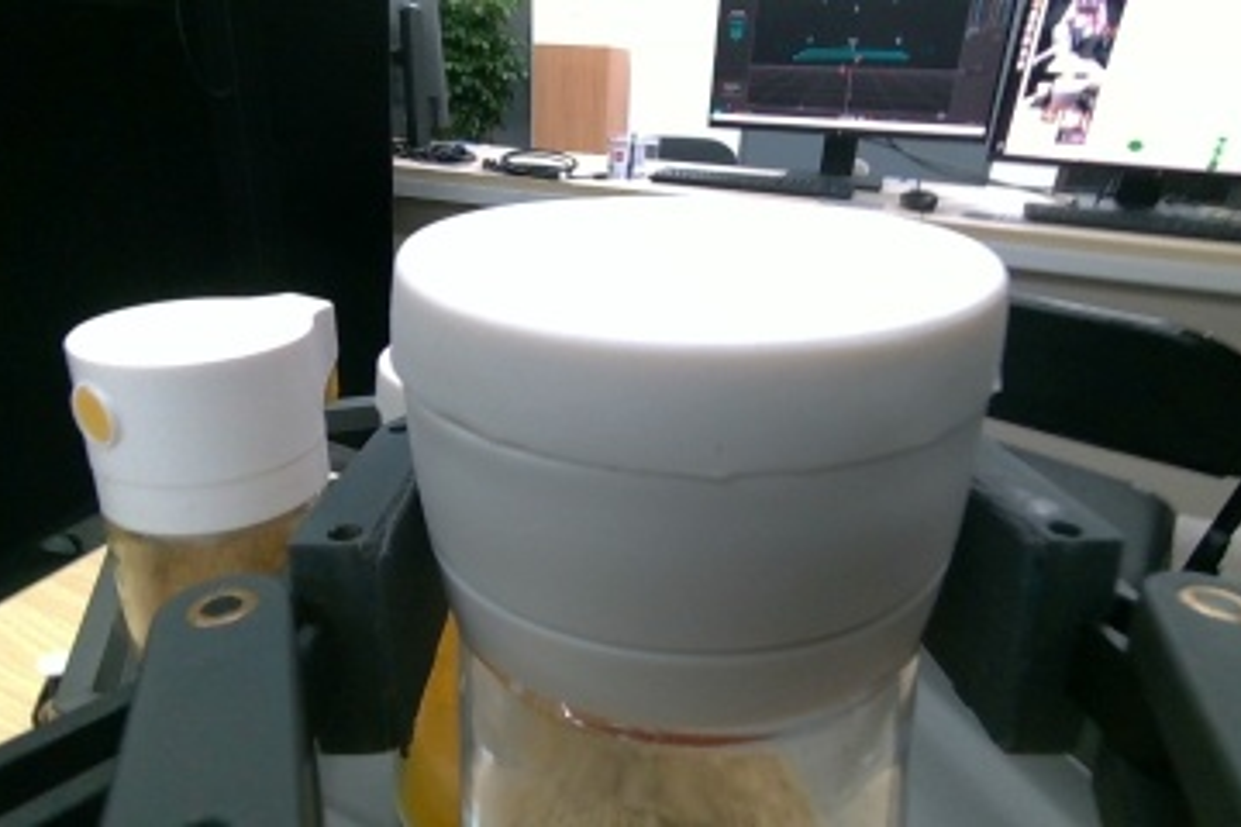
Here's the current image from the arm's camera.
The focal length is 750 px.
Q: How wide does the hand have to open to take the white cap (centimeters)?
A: 5.1
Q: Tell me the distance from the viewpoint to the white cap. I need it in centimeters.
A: 5.4
